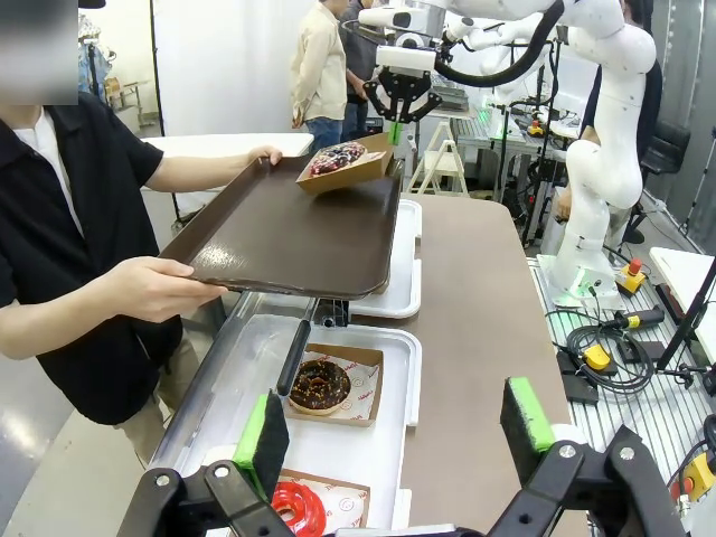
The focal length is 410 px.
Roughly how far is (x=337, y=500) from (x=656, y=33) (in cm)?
419.7

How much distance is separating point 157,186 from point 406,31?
0.54 m

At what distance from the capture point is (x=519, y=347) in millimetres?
665

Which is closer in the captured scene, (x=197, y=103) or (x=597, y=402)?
(x=597, y=402)

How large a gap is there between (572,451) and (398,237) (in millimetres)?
856

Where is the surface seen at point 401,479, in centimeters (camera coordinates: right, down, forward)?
(5.7, 26.4, 47.5)

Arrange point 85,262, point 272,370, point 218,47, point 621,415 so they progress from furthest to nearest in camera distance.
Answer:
1. point 218,47
2. point 621,415
3. point 272,370
4. point 85,262

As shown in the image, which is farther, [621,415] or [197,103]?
[197,103]

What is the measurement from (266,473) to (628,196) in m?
0.96

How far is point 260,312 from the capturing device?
2.290ft

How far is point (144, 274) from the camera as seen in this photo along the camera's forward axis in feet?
1.34

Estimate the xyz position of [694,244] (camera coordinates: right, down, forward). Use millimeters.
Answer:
(2860, -250, 2574)

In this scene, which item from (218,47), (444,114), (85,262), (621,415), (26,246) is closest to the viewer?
(26,246)

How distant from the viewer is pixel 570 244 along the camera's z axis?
958 millimetres

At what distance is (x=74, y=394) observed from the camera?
57.0cm

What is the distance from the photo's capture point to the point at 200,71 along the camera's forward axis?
91.92 inches

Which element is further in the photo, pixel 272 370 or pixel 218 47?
pixel 218 47

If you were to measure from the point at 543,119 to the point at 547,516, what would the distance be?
2.66 metres

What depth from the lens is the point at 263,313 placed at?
0.69 m

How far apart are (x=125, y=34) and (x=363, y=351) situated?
380.1 cm

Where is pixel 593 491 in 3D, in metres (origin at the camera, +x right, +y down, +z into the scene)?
(0.061, 0.056, 0.080)

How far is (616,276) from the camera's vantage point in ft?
3.32

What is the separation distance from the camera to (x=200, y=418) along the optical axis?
520 mm
